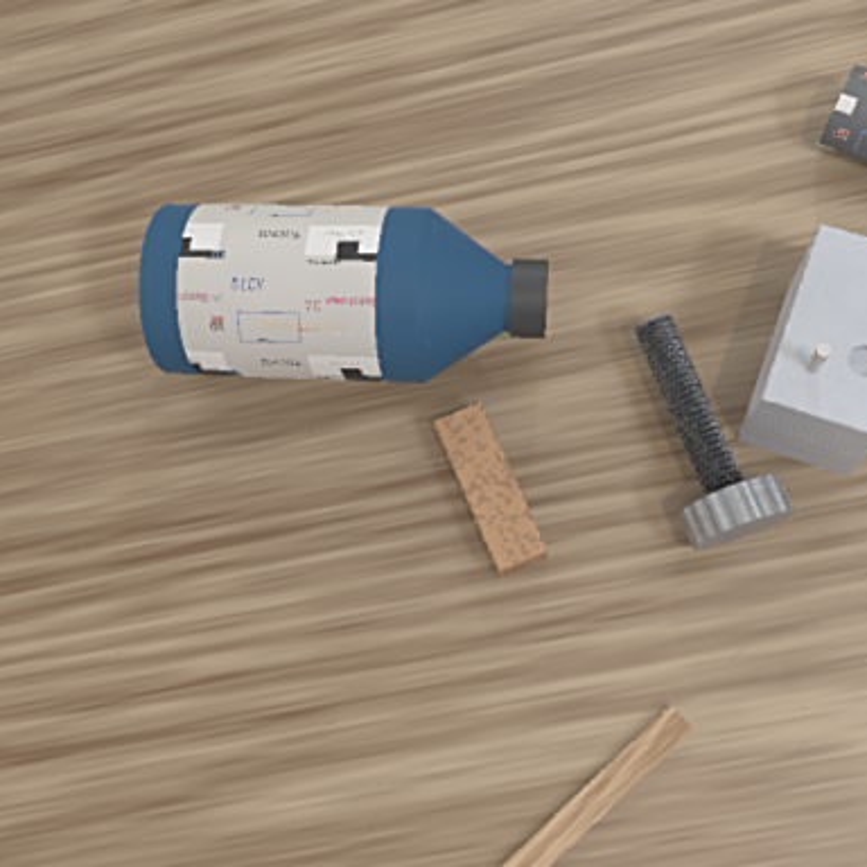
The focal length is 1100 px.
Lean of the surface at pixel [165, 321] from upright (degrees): 46
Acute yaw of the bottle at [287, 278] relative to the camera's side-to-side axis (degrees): 4
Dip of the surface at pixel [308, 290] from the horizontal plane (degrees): 22
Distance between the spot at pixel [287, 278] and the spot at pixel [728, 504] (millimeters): 175
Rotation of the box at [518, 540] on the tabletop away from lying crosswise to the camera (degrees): 68
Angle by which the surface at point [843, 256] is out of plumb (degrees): 90
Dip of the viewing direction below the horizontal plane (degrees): 73
